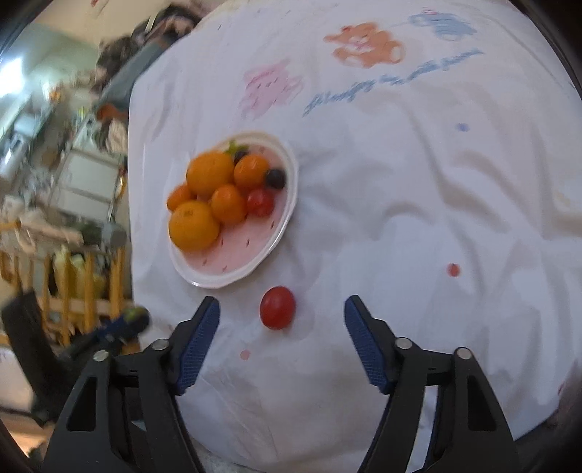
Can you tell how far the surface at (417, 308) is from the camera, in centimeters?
13.7 cm

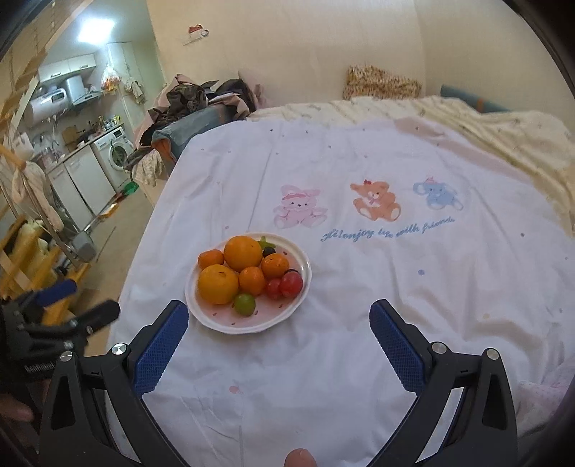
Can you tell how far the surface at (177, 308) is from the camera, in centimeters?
10.1 cm

